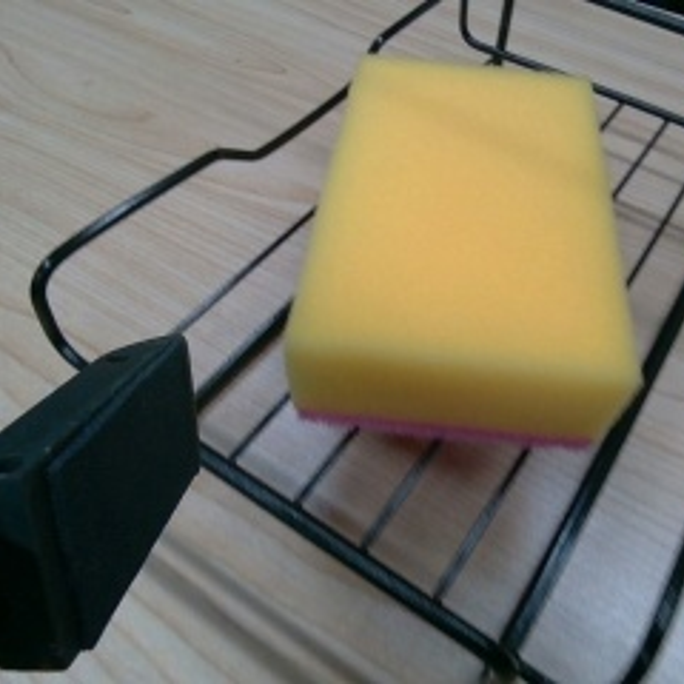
closer: the sponge or the rack = The sponge.
real distance the sponge at (457, 334) to the rack at (277, 457) = 7.9 cm.
the sponge span across = 6.6 cm.
